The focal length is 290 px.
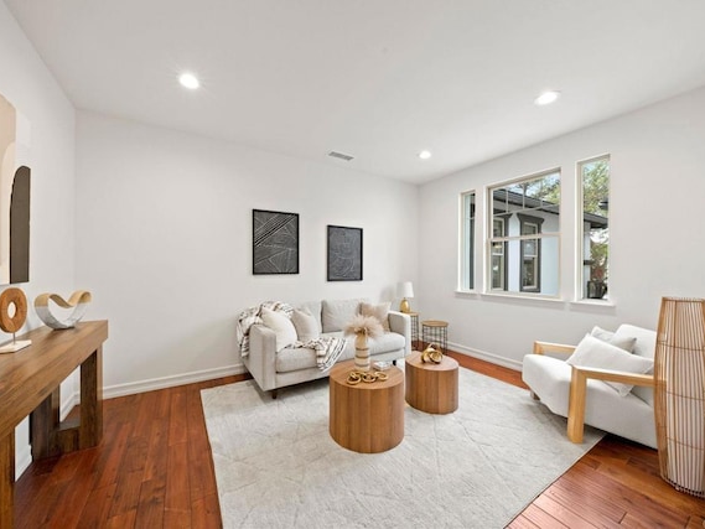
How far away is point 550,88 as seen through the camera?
2391 mm

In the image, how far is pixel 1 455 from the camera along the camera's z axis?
101cm

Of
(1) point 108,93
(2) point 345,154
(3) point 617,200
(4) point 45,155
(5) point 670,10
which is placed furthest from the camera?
(2) point 345,154

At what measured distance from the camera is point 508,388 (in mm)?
3021

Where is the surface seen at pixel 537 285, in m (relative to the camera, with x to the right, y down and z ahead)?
(2.26, 0.26, 3.63)

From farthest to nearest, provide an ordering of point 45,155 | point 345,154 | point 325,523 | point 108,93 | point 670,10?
1. point 345,154
2. point 108,93
3. point 45,155
4. point 670,10
5. point 325,523

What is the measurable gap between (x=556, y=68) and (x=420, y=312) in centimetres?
361

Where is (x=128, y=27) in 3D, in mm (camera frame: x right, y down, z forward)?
(-1381, -1451, 1730)

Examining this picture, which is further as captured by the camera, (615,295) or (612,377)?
(615,295)

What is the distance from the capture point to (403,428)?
2127mm

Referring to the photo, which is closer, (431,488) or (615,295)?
(431,488)

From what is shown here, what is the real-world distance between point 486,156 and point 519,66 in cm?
180

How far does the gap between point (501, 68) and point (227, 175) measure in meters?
2.82

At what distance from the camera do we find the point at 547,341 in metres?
3.38

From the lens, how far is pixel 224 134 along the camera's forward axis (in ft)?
10.3

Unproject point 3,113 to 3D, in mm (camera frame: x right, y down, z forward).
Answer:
(-1870, -807, 1485)

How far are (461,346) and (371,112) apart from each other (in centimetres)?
337

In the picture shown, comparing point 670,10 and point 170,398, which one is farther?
point 170,398

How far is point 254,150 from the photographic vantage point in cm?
349

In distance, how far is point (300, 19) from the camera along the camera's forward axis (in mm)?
1689

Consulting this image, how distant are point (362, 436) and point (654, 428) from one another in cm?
192

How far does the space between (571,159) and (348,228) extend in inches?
106

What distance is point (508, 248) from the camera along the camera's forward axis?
3978mm
